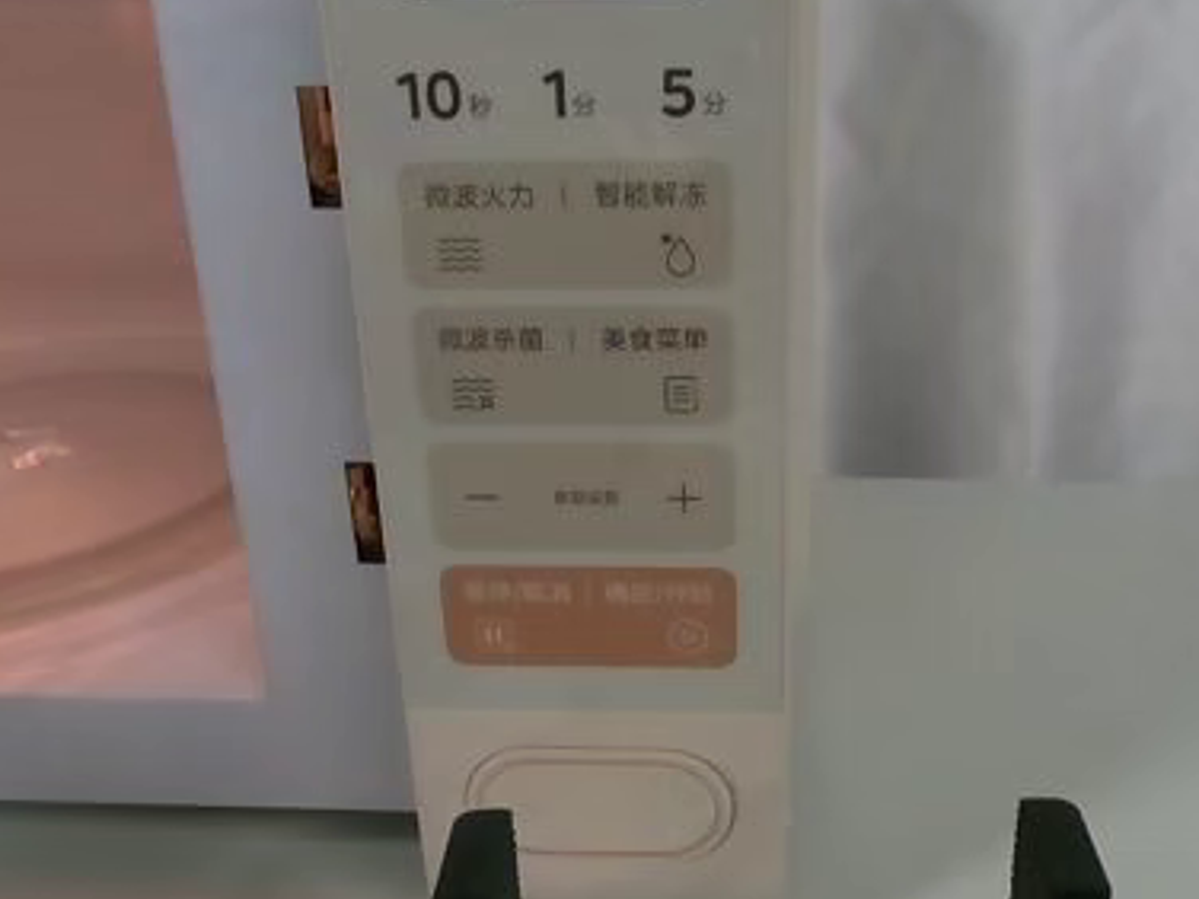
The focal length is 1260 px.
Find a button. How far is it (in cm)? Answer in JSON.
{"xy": [604, 804], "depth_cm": 26.8}
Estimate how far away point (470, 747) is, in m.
0.263
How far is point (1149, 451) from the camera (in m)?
0.592
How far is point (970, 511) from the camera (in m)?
0.487
